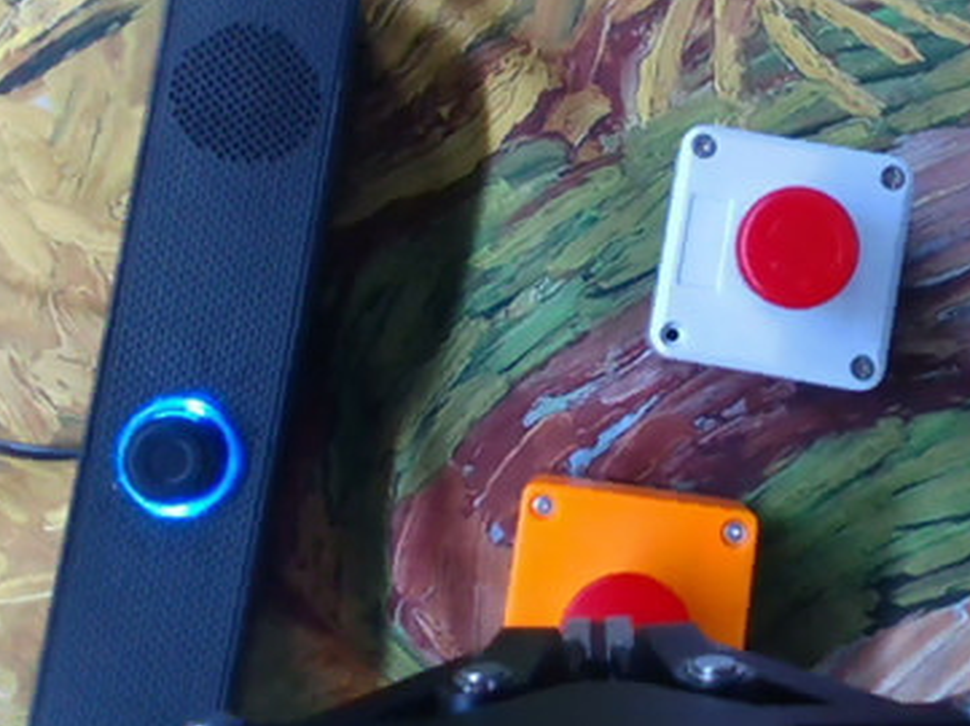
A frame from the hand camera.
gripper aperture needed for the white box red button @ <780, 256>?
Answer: ~69 millimetres
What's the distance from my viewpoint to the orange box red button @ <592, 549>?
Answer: ~360 millimetres
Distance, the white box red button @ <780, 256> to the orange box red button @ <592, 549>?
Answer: ~104 millimetres
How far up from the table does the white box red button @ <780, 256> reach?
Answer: ~95 millimetres
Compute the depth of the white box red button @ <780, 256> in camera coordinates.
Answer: ~333 millimetres
